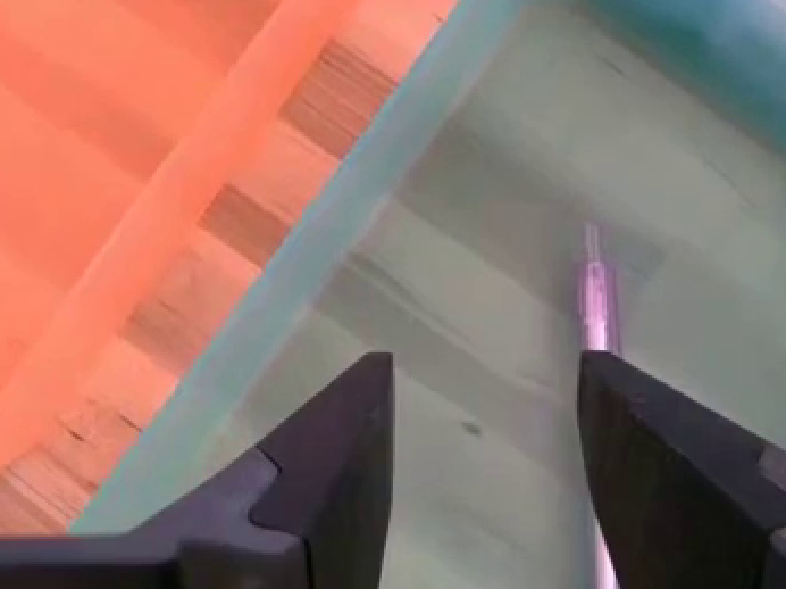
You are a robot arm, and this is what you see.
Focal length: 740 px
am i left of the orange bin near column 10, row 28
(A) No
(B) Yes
A
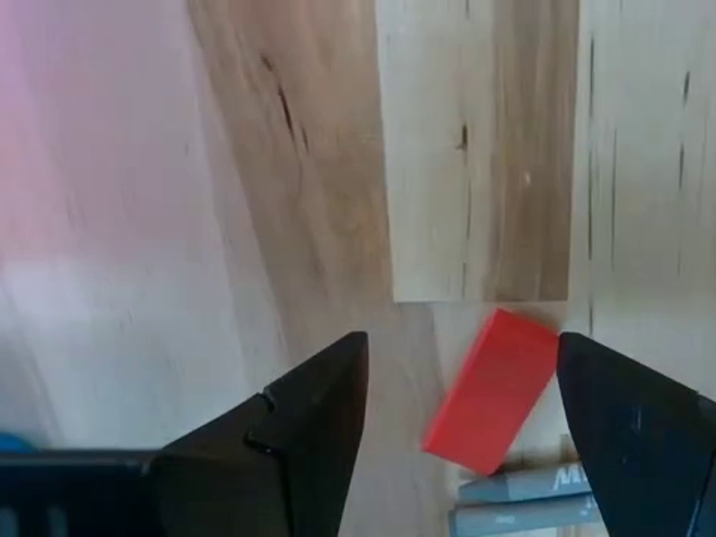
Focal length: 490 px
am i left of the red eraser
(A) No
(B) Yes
B
